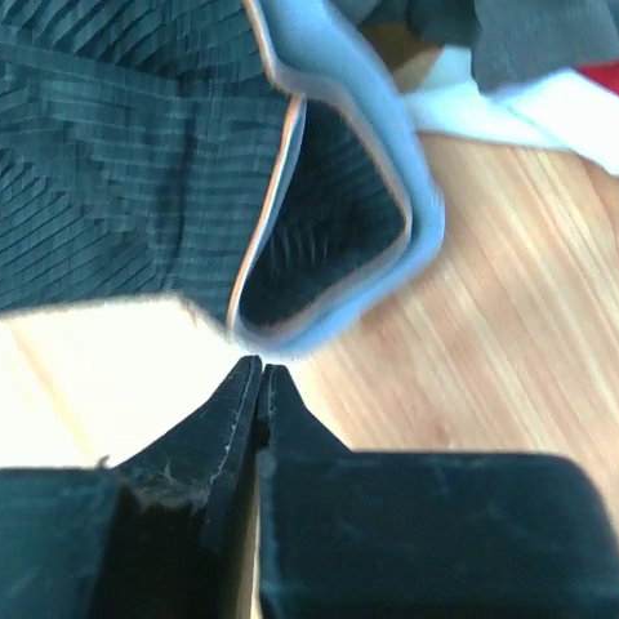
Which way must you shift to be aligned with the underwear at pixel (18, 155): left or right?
Left.

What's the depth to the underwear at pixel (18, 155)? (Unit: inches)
8.1 inches.

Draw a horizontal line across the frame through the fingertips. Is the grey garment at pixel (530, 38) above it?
Yes.

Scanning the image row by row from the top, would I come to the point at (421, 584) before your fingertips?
No.

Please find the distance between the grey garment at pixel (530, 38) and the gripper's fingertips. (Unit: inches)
4.8 inches.

